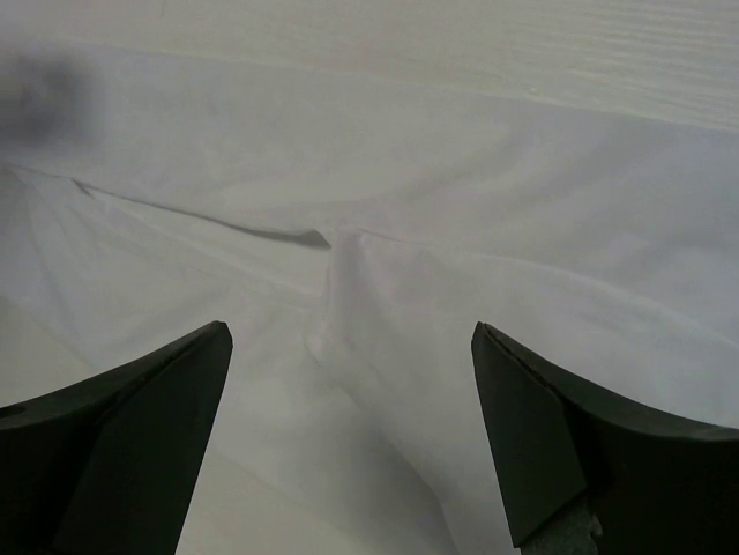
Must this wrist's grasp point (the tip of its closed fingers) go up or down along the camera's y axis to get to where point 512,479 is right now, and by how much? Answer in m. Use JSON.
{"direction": "down", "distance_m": 0.031}

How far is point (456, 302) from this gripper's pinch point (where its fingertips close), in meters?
0.09

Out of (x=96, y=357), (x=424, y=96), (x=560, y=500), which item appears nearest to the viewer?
(x=560, y=500)

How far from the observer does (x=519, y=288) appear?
20.9 cm

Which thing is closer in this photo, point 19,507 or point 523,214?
point 19,507

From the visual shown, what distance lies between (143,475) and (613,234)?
19.3cm

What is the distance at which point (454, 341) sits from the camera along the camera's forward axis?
0.719 ft

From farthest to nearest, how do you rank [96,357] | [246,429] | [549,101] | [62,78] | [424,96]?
[62,78] > [96,357] > [246,429] > [424,96] > [549,101]

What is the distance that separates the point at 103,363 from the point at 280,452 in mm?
161

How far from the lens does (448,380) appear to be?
0.22 metres

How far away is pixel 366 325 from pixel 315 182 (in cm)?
8.8

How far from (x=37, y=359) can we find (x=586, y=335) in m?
0.39

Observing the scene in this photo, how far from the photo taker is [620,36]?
0.653ft

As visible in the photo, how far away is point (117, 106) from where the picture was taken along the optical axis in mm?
340

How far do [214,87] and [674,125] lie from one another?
0.27 meters

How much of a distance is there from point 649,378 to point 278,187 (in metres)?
0.21

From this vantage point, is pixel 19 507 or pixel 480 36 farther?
pixel 480 36

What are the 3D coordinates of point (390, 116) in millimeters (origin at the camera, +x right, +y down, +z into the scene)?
(11, -91, 243)

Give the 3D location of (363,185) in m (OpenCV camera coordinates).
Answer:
(-0.004, -0.054, 0.247)

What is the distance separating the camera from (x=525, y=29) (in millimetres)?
217

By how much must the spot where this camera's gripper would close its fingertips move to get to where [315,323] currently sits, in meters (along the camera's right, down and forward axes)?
(-0.024, 0.005, 0.103)

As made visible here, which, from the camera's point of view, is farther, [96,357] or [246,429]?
[96,357]

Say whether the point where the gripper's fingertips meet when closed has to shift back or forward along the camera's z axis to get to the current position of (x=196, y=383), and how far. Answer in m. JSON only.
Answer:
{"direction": "back", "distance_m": 0.029}

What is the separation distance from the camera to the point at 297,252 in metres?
0.26

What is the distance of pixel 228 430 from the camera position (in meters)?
0.27

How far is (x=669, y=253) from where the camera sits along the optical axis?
0.18 metres

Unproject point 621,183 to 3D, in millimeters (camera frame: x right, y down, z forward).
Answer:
(109, -44, 194)
